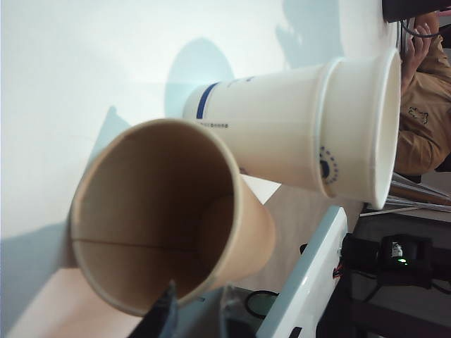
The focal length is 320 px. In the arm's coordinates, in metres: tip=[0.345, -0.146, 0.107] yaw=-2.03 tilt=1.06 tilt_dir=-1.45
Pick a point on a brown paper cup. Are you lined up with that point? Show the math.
Brown paper cup: at (166, 210)
Going straight down, the gripper lands at: (83, 260)
Error right in the image ≈ 0.055 m
Error up in the image ≈ 0.014 m
Image right, in the arm's axes = (cos(yaw), sin(yaw)) = (cos(-2.03), sin(-2.03)) = (-0.443, -0.896)
Image up, in the arm's axes = (-sin(yaw), cos(yaw)) = (0.896, -0.443)
Move = error right × image right + error up × image up = 0.055 × (-0.443, -0.896) + 0.014 × (0.896, -0.443) = (-0.012, -0.055) m
New position = tip + move = (0.345, -0.146) + (-0.012, -0.055) = (0.333, -0.201) m
Distance to move = √((-0.012)² + (-0.055)²) = 0.056 m
Lined up (within 0.02 m)? 0.056 ≥ 0.02, so no
